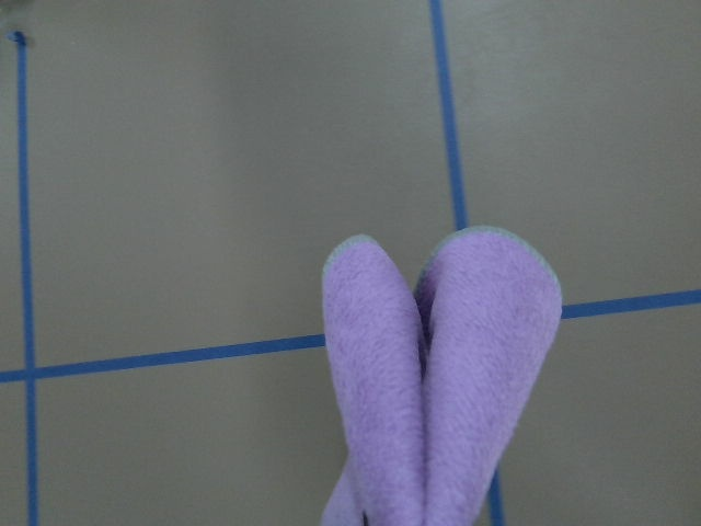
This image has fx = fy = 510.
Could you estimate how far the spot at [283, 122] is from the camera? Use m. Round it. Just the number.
0.43
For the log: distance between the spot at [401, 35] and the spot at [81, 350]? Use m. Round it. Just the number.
0.39
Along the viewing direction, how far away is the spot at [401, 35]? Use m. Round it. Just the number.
0.42
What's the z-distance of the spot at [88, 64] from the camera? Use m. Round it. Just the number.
0.47
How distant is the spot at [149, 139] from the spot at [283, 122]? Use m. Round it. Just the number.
0.12
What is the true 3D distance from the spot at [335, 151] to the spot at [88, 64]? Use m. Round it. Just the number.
0.26
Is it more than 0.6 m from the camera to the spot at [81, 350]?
Nope
